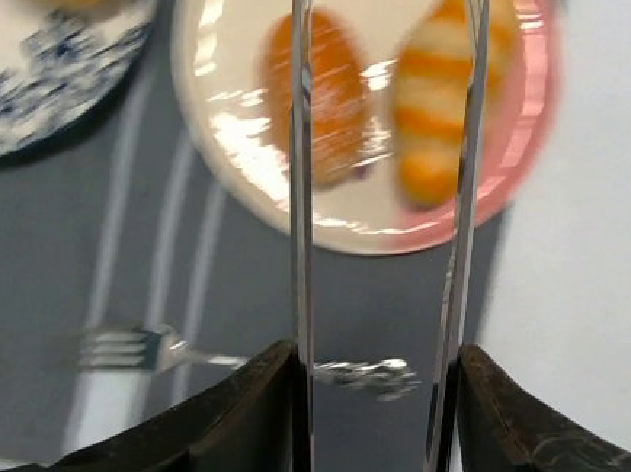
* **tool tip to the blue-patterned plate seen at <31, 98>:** 24.9 cm
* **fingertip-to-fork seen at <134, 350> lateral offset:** left by 14.2 cm
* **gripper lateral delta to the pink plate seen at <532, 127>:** right by 8.3 cm
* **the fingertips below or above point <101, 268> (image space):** below
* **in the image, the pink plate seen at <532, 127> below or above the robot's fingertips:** above
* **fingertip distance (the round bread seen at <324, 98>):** 20.0 cm
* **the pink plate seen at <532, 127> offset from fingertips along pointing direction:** 20.2 cm
